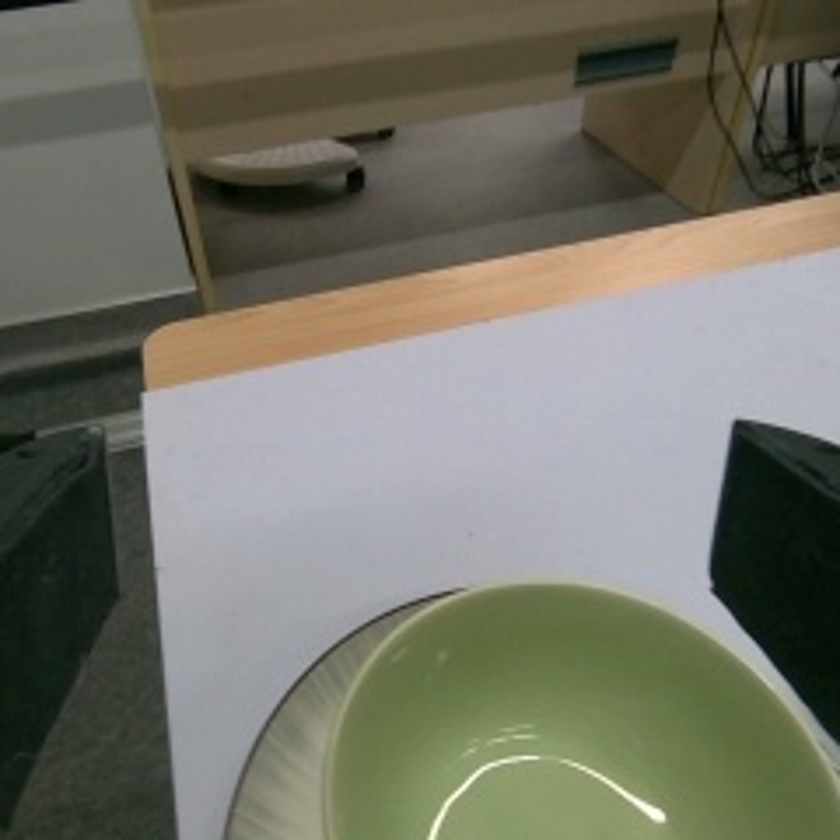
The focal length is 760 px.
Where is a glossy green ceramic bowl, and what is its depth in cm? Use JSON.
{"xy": [554, 715], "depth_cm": 24.3}
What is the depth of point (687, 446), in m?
0.360
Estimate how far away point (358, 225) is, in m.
1.723
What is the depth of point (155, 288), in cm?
142.7
